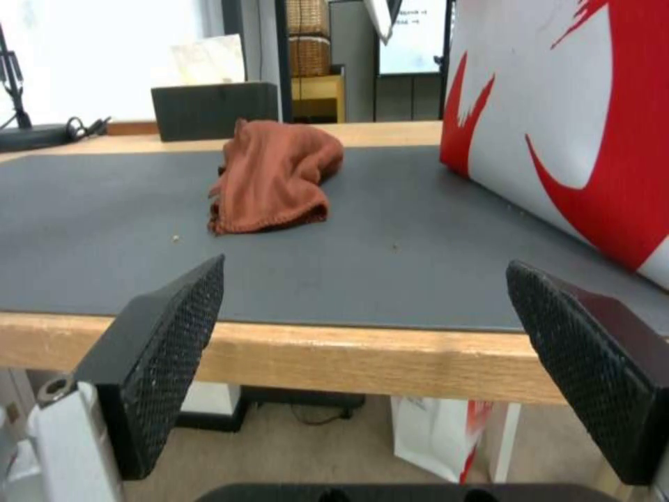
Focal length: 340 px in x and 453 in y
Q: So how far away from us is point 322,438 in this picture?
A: 106.0 cm
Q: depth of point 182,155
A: 55.2 cm
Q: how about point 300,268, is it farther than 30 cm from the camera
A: No
